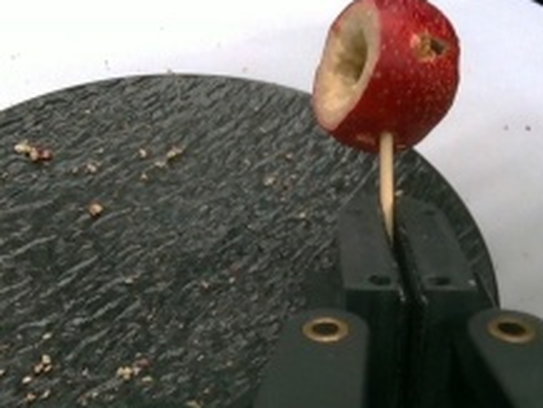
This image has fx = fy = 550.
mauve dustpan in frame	no
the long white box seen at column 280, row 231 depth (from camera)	not in the image
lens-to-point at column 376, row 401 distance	3.1 in
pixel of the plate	column 48, row 289
